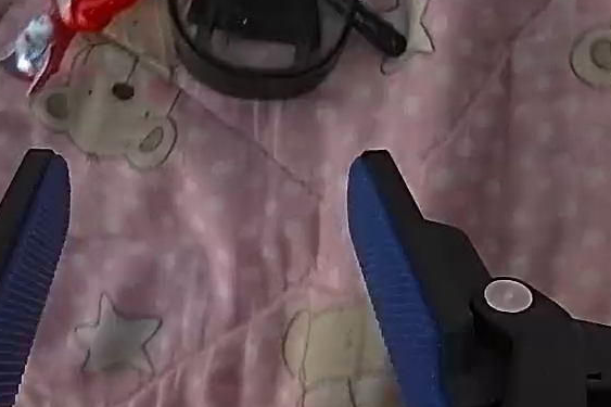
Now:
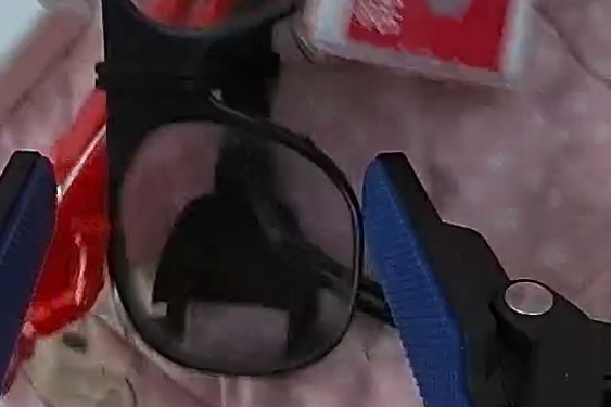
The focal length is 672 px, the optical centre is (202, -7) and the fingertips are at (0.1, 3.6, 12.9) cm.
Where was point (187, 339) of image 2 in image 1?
[221, 47]
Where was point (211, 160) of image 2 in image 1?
out of view
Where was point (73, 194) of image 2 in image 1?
out of view
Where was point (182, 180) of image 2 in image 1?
out of view
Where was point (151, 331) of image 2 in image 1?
[192, 38]
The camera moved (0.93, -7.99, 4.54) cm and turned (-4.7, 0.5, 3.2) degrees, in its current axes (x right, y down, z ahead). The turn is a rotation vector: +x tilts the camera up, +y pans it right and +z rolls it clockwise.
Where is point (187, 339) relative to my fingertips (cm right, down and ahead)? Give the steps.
Same point in image 1: (221, 47)
Lens distortion: too large to triangulate
Depth by eye ≈ 13.0 cm
Right of the camera ≈ -0.3 cm
Down from the camera ≈ 7.4 cm
From the fingertips = (right, down, depth) − fingertips = (-0.3, 7.4, 13.0) − (0.1, 3.6, 12.9) = (-0.4, 3.8, 0.1) cm
Between the fingers? no
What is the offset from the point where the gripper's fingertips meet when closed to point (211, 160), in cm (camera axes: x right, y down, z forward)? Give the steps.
Same point in image 1: out of view, so can't triangulate
Depth by eye ≈ 12.8 cm
Right of the camera = (x − centre x) × depth / focal length = (211 − 202) × 12.8 / 672 = 0.2 cm
Down from the camera = (y − centre y) × depth / focal length = (160 − (-7)) × 12.8 / 672 = 3.2 cm
From the fingertips = (right, down, depth) − fingertips = (0.2, 3.2, 12.8) − (0.1, 3.6, 12.9) = (0.1, -0.4, -0.1) cm
Between the fingers? yes
